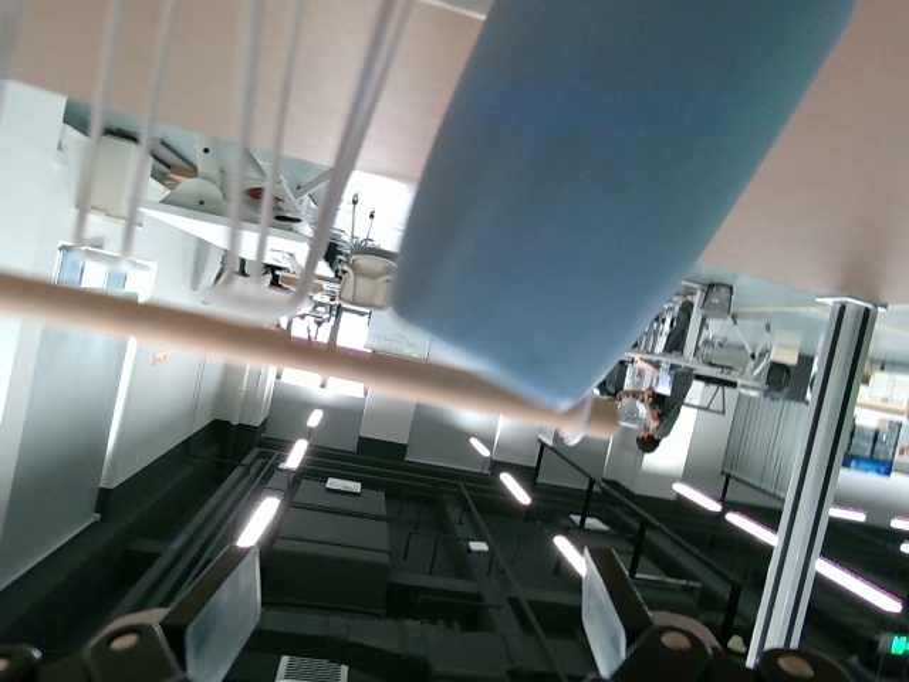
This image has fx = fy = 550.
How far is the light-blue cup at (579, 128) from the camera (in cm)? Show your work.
Real size ≈ 7.3 cm
Opposite edges: (469, 59), (722, 219)
Apparent size = √((722 − 469)² + (219 − 59)²) = 299 px
Distance from the camera = focal length × real size / apparent size = 550 × 7.3 / 299 = 13.4 cm
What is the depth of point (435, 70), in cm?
31.8
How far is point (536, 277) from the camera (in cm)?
13.3
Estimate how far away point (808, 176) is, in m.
0.35
